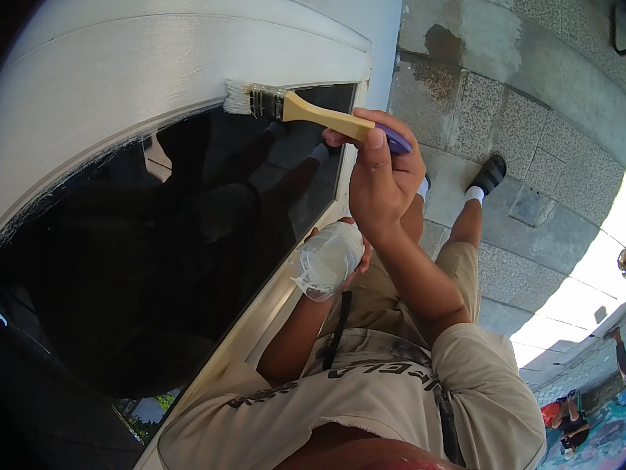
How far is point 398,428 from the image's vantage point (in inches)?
5.84

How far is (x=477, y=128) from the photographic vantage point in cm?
80.4

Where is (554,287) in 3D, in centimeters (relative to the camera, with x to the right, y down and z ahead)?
(156.6, 35.4, 93.7)

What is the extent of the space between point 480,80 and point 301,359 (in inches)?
46.47

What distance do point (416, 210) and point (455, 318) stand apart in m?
0.581

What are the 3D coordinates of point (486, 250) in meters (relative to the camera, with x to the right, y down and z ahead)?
(0.973, 0.089, 1.097)

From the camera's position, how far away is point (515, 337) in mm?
1319

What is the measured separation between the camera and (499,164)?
0.806 metres

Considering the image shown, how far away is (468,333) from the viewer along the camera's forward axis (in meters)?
0.266

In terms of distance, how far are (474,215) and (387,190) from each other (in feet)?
2.566

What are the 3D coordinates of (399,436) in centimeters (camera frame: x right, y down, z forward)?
(6.8, 17.0, 13.9)

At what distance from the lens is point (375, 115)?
17.4 cm

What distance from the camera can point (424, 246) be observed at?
1.271 m

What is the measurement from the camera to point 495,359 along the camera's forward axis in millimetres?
203

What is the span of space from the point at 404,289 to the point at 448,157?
2.957 ft

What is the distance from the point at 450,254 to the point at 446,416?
1.646 feet

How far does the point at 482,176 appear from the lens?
851 mm

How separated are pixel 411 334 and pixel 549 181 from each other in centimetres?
106.4
